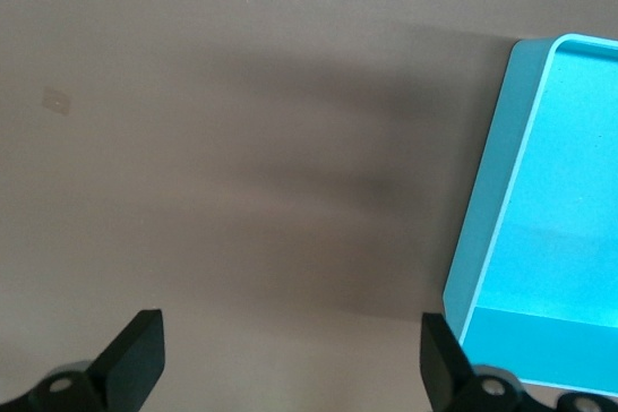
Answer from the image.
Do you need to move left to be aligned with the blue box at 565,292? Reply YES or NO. NO
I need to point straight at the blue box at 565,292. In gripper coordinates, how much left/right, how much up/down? 28.9 cm to the right, 12.5 cm down
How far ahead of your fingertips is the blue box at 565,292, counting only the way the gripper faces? about 31.9 cm
